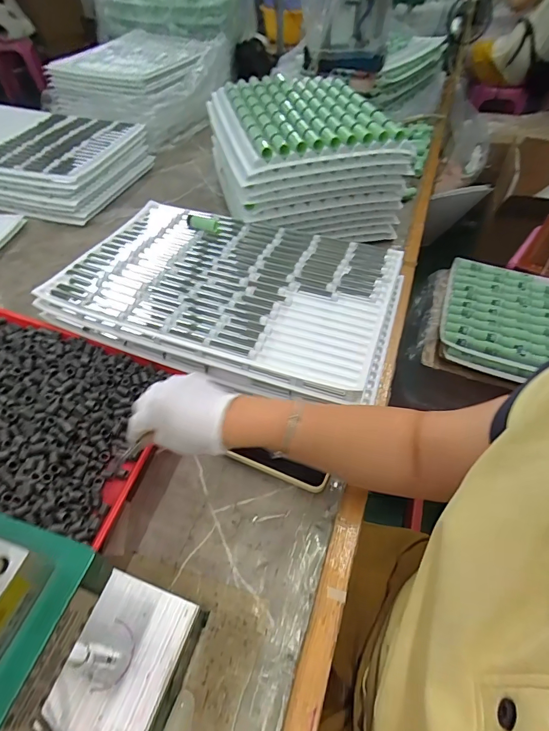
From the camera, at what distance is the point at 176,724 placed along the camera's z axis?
1.144 ft

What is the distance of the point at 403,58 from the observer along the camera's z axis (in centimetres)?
122.9

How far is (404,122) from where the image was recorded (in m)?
1.17

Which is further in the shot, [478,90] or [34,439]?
[478,90]

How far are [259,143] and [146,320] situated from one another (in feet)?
1.22

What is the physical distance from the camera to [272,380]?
1.626 ft

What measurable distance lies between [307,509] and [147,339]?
308 millimetres

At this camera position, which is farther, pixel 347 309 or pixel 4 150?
pixel 4 150

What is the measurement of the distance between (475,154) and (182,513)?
193.5cm

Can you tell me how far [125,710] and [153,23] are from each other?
5.733 ft

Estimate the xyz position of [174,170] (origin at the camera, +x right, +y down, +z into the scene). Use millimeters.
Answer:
(-282, -553, 1098)

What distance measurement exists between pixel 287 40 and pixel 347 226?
1568 mm

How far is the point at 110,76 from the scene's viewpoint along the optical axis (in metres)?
1.02

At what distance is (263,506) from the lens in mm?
470

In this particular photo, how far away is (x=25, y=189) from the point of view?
34.89 inches

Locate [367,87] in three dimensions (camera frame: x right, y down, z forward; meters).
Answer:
(0.255, -0.766, 1.069)

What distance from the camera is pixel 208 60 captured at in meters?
1.22

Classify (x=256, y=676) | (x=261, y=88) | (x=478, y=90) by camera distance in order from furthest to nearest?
(x=478, y=90) > (x=261, y=88) > (x=256, y=676)

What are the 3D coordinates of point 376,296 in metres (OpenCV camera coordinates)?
(0.154, -0.105, 0.585)

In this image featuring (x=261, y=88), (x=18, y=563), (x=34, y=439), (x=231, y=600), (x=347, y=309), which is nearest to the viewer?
(x=18, y=563)

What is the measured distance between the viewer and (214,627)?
0.39 metres

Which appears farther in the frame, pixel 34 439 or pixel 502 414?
pixel 34 439

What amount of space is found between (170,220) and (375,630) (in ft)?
2.31
